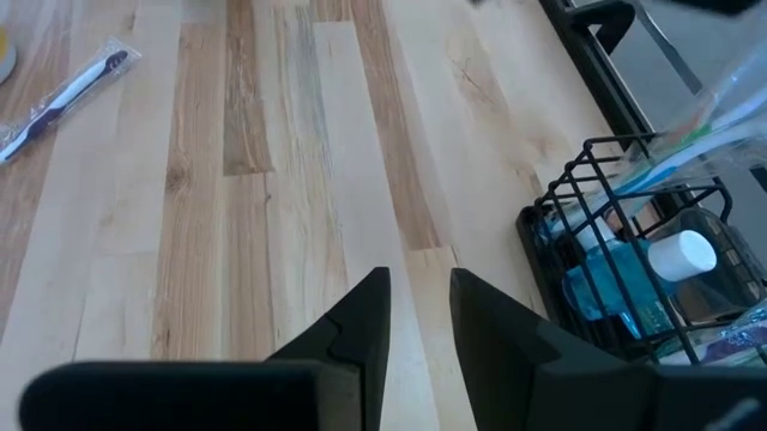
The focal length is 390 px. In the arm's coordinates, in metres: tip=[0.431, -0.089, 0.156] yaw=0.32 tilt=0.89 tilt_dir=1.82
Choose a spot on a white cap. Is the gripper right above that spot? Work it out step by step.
White cap: pixel (683, 255)
Going straight down, the gripper lands at: (377, 372)
Gap right in the picture ≈ 0.150 m
Gap up in the picture ≈ 0.044 m
Picture right, in the arm's axes = (cos(yaw), sin(yaw)) = (cos(0.32), sin(0.32)) = (0.949, 0.315)
Picture up, in the arm's axes = (-sin(yaw), cos(yaw)) = (-0.315, 0.949)
Move = gap right × picture right + gap up × picture up = 0.150 × (0.949, 0.315) + 0.044 × (-0.315, 0.949) = (0.128, 0.089) m
New position = tip + move = (0.431, -0.089) + (0.128, 0.089) = (0.559, 0.000) m
Length of the move = √(0.128² + 0.089²) = 0.156 m
Lined up (within 0.02 m)? 0.156 ≥ 0.02, so no
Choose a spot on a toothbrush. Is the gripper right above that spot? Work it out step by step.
Toothbrush: pixel (108, 65)
Going straight down, the gripper lands at: (377, 372)
Gap right in the picture ≈ -0.252 m
Gap up in the picture ≈ 0.256 m
Picture right, in the arm's axes = (cos(yaw), sin(yaw)) = (cos(0.32), sin(0.32)) = (0.949, 0.315)
Picture up, in the arm's axes = (-sin(yaw), cos(yaw)) = (-0.315, 0.949)
Move = gap right × picture right + gap up × picture up = -0.252 × (0.949, 0.315) + 0.256 × (-0.315, 0.949) = (-0.320, 0.164) m
New position = tip + move = (0.431, -0.089) + (-0.320, 0.164) = (0.111, 0.075) m
Length of the move = √((-0.320)² + 0.164²) = 0.360 m
Lined up (within 0.02 m)? 0.360 ≥ 0.02, so no
